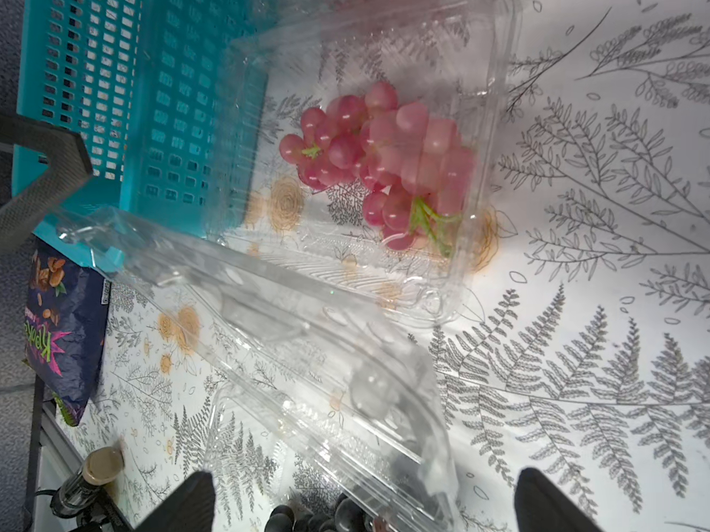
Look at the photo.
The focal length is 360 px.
Query: Relative to where the hand is now, is the container located at (x=428, y=38) left or right?
Result: right
Query: Tell me the along-axis distance from the gripper's tips to the container located at (x=428, y=38). [centimetres] Number only.
Result: 19.1
Query: For pointing straight at the container located at (x=428, y=38), is the needed shift up or down in the camera frame?
Result: up
